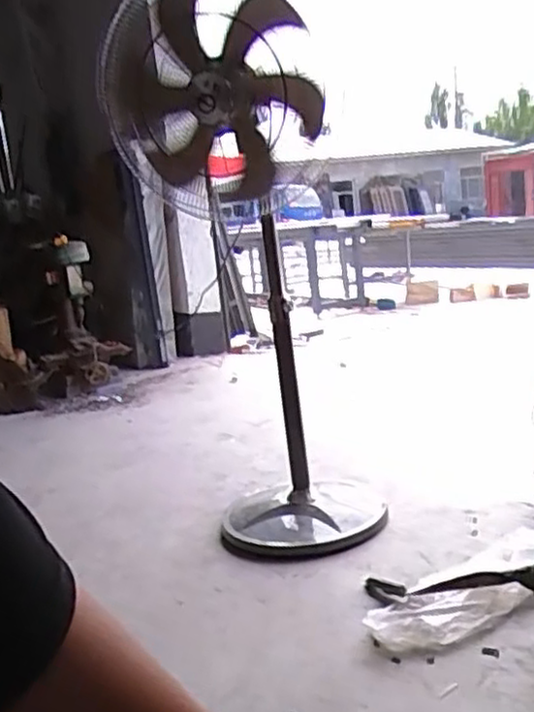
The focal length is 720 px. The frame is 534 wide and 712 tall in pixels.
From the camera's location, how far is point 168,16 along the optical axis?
1.675 metres

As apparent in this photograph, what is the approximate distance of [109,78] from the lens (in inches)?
66.57

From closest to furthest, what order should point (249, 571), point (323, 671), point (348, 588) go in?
point (323, 671)
point (348, 588)
point (249, 571)

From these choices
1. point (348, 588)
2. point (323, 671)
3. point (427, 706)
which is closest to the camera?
point (427, 706)

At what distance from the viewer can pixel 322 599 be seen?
60.45 inches

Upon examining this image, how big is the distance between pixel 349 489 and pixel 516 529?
0.586 metres

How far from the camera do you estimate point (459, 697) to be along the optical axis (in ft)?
3.850

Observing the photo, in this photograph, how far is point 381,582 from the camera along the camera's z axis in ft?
4.964

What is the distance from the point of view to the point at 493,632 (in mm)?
1318

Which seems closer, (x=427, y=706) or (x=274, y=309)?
(x=427, y=706)

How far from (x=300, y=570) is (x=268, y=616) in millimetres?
191

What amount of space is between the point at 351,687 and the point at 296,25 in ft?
4.336

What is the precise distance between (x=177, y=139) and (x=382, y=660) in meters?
1.187

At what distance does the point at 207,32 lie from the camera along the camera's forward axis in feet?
5.122

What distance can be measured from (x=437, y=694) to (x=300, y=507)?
72.0 cm

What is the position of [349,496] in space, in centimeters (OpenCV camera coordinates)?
(24.3, 41.4, 210.1)

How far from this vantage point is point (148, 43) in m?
1.642

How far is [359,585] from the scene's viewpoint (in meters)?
1.548

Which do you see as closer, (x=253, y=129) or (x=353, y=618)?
(x=353, y=618)

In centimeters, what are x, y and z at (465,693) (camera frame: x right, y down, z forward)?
(33.2, 56.4, 118.1)

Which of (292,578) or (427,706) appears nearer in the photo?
(427,706)

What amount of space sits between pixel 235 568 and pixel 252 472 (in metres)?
0.633

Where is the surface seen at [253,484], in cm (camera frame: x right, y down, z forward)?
(-4.2, 40.1, 222.3)
